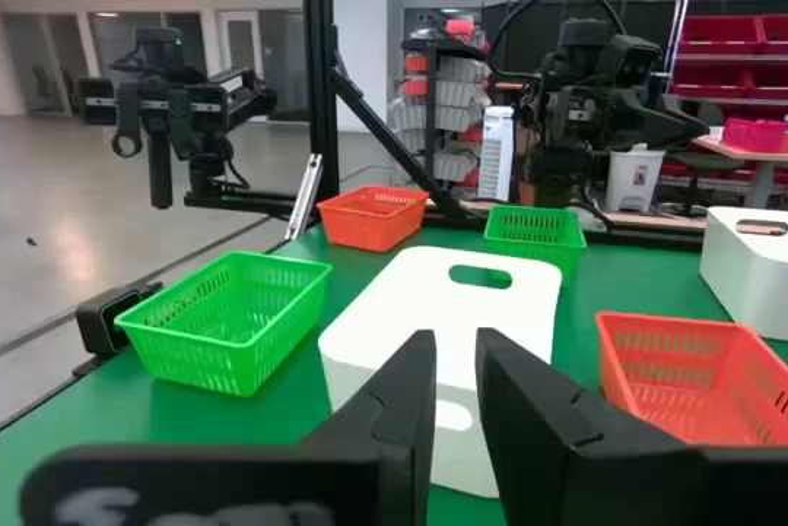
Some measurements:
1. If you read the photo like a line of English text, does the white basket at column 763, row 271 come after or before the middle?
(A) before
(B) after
(B)
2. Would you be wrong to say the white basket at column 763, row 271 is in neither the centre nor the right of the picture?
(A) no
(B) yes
(B)
